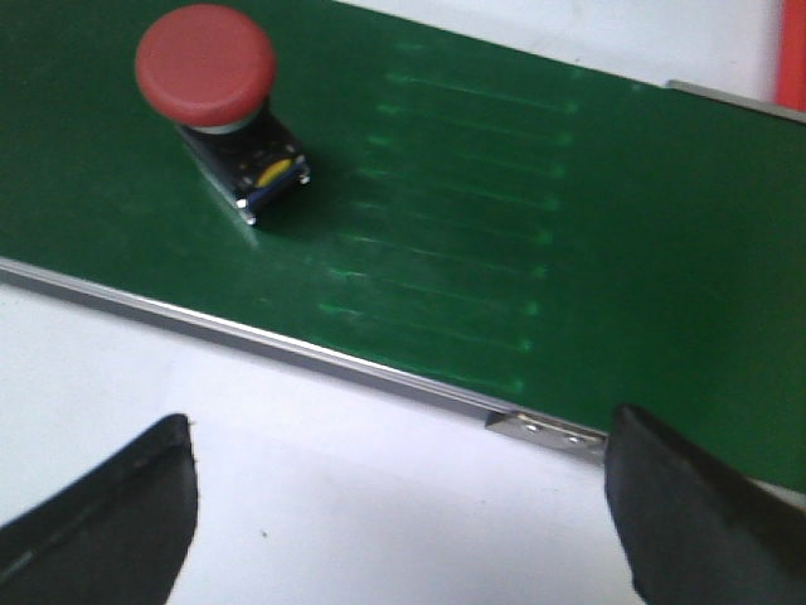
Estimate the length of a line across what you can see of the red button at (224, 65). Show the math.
Real span ~ 3.8 cm
Edge pixels: (136, 65), (275, 65)
Span in pixels = 275 - 136 = 139 px
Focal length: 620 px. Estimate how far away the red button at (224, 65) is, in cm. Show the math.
Depth = focal length * real span / span in pixels = 620 * 3.8 / 139 = 16.9 cm
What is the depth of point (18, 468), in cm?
27.4
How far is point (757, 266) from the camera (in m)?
0.246
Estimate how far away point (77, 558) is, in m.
0.075
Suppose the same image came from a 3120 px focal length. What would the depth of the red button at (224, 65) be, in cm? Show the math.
Depth = focal length * real span / span in pixels = 3120 * 3.8 / 139 = 85.3 cm
